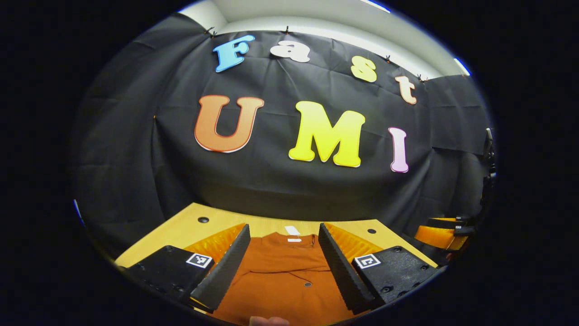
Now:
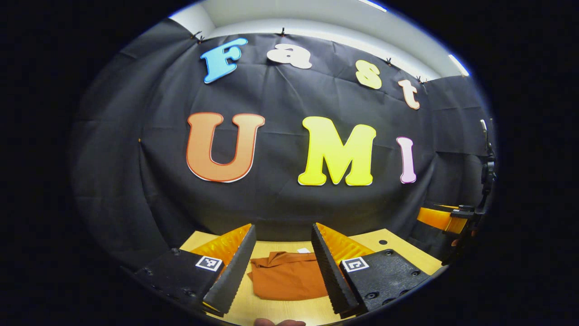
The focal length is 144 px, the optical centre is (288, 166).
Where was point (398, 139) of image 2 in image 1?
[390, 129]
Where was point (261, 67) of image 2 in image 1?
[265, 60]
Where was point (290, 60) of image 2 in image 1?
[290, 55]
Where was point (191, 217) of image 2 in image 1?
[190, 187]
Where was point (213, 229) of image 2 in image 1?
[210, 201]
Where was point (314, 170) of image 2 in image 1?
[303, 146]
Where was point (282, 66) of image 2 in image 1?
[283, 60]
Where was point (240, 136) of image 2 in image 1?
[242, 114]
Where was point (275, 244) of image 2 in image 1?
[266, 219]
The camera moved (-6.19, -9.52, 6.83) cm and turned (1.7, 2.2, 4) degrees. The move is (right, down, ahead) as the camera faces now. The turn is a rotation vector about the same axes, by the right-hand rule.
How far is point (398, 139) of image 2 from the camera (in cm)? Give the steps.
Same point in image 1: (390, 129)
Lens distortion: too large to triangulate
Depth by eye ≈ 58.9 cm
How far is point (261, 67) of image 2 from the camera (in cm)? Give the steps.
Same point in image 1: (265, 60)
Lens distortion: too large to triangulate
Depth by eye ≈ 49.7 cm
